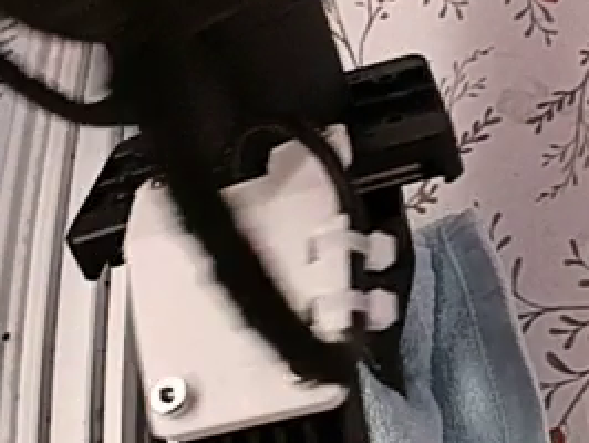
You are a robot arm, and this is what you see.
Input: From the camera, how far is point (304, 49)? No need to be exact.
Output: Roughly 7 in.
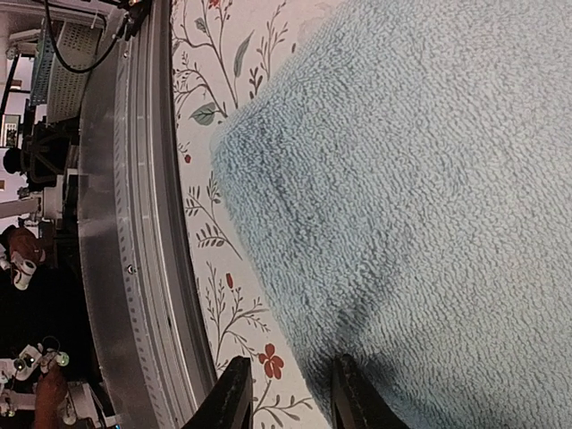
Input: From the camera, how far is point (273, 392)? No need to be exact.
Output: Roughly 5 in.
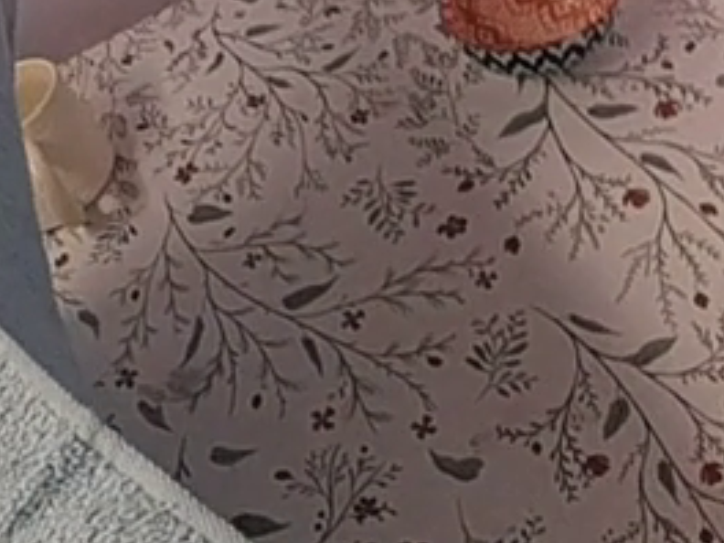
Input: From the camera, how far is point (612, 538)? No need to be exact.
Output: Roughly 15 in.
